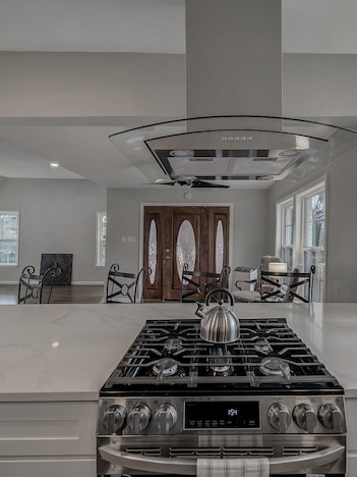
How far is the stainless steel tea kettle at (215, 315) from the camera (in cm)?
124.1
